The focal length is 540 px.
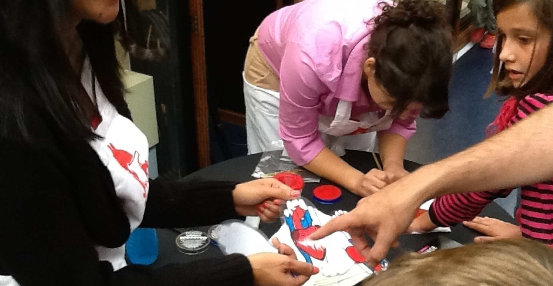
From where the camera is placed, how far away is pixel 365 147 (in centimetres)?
153

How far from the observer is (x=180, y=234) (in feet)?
3.53

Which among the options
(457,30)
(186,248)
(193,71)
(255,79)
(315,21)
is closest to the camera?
(186,248)

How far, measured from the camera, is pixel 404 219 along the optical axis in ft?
2.61

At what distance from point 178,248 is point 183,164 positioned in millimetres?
1099

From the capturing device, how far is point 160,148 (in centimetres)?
210

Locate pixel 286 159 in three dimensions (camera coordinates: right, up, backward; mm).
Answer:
(24, -40, -1335)

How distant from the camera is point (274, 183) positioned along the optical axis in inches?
41.5

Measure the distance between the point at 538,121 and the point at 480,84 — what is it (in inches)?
100

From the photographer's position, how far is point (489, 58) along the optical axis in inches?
142

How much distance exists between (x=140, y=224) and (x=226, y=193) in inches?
6.5

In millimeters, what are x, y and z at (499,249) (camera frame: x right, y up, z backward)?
(166, -79, -401)

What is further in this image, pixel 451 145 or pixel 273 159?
pixel 451 145

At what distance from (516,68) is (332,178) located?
0.45m

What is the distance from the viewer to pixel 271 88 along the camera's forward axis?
1.51 m

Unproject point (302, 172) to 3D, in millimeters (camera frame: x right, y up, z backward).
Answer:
(61, -71, -1279)

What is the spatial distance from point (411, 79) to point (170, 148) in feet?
4.01

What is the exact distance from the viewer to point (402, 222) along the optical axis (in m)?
0.79

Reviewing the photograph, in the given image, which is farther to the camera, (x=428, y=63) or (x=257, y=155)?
(x=257, y=155)

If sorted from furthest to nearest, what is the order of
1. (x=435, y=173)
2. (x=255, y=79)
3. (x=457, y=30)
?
(x=457, y=30), (x=255, y=79), (x=435, y=173)

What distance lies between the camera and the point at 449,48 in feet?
3.69

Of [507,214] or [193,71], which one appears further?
[193,71]

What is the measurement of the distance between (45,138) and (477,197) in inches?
31.0
